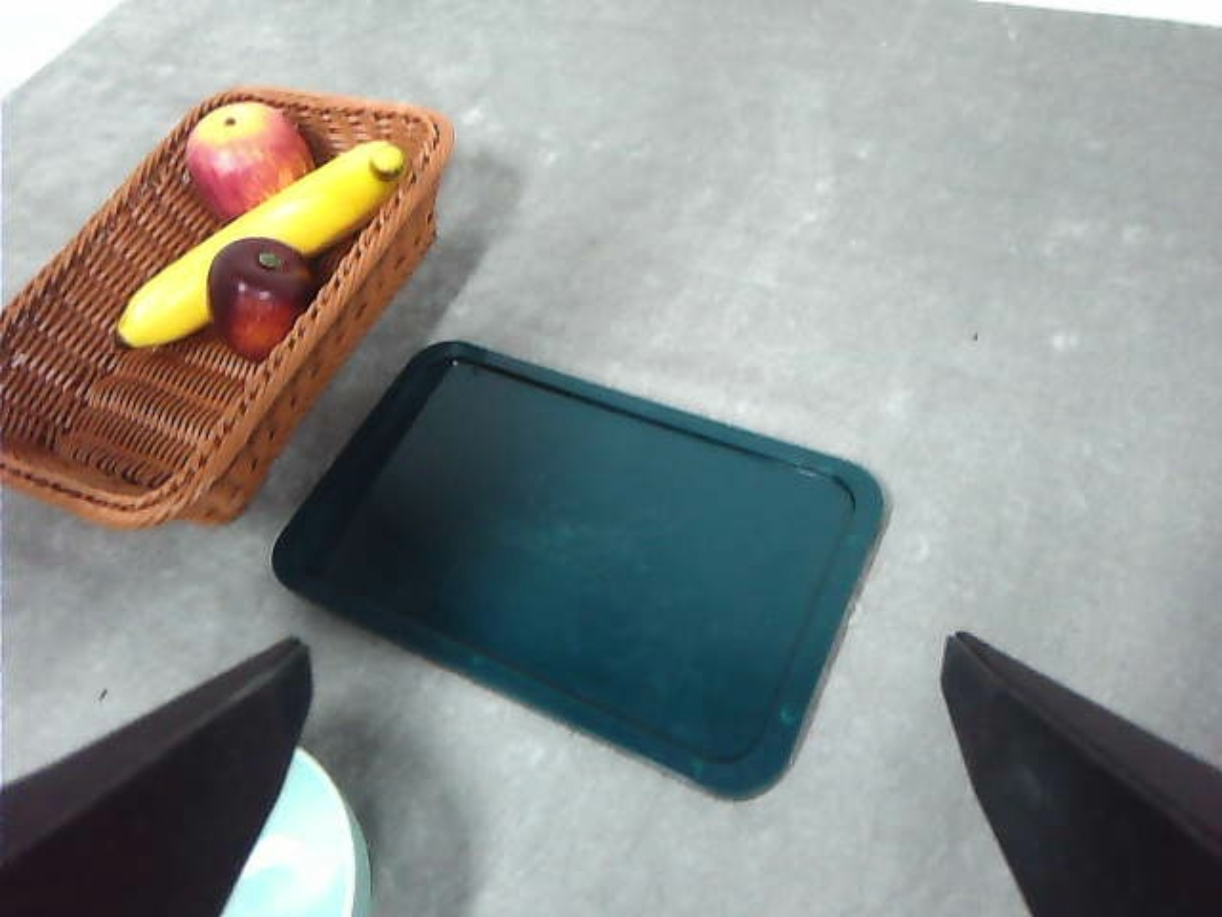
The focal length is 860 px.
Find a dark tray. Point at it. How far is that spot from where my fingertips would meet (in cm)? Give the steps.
Where the fingertips would meet: at (633, 662), depth ~ 12.3 cm
Dark tray: at (594, 554), depth ~ 40.4 cm
Ahead = object depth - fingertip depth = 40.4 - 12.3 = 28.1 cm
Right of the fingertips ~ -1.6 cm
Down from the fingertips ~ 1.7 cm
Straight-line distance = sqrt(ahead**2 + right**2 + down**2) = sqrt(28.1**2 + (-1.6)**2 + 1.7**2) = 28.2 cm
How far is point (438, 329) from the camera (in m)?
0.504
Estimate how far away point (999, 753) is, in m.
0.106
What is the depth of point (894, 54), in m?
0.573
